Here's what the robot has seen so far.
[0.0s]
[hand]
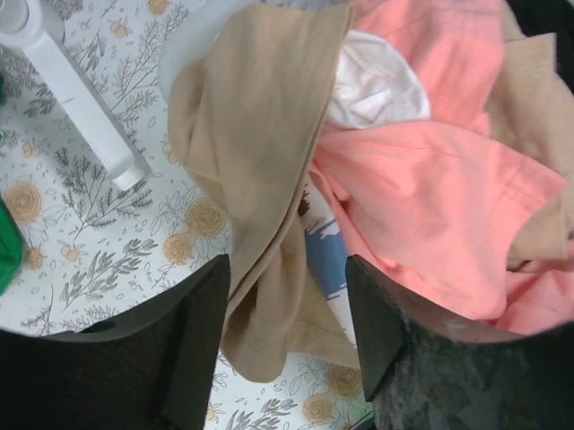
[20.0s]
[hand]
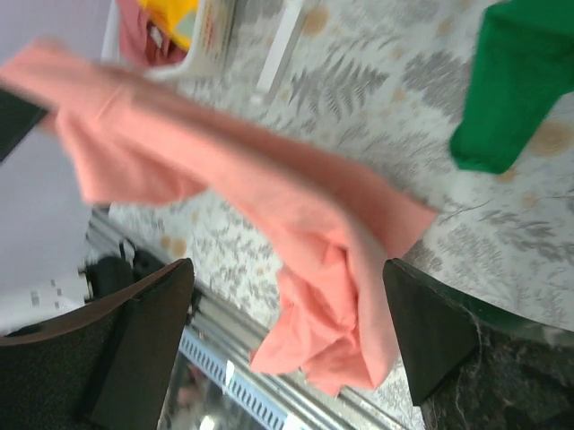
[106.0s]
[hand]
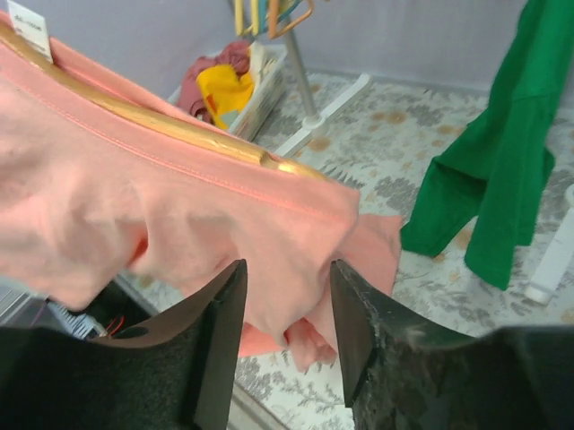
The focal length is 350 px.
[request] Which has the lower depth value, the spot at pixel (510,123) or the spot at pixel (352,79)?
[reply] The spot at pixel (510,123).
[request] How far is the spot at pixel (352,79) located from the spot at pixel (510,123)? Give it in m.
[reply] ~0.693 m.
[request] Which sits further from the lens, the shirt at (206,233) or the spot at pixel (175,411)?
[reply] The shirt at (206,233).
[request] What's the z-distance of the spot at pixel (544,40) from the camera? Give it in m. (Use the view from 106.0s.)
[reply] ~0.227 m.
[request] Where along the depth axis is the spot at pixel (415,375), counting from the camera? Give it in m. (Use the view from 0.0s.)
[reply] ~0.071 m.
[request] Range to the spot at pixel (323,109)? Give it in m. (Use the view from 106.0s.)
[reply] ~0.842 m.
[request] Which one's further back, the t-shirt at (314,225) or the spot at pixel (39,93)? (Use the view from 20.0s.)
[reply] The t-shirt at (314,225).
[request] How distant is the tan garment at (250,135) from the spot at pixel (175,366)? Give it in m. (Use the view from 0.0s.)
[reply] ~0.132 m.
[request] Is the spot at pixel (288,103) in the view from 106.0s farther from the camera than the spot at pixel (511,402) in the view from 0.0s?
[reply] Yep.
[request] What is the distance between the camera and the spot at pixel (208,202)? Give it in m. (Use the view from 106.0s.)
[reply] ~0.205 m.
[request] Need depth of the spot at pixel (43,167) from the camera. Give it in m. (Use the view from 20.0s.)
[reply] ~0.706 m.
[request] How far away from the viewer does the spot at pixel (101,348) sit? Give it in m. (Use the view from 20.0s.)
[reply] ~0.079 m.
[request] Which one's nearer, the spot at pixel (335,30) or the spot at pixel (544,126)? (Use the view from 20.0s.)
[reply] The spot at pixel (544,126).
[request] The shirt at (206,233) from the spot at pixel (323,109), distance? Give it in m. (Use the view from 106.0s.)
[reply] ~0.690 m.
